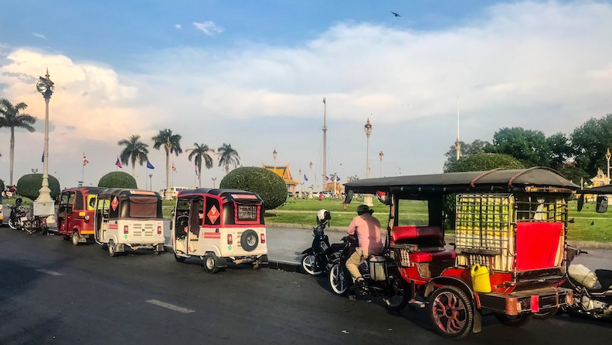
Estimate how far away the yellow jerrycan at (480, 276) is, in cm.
653.5
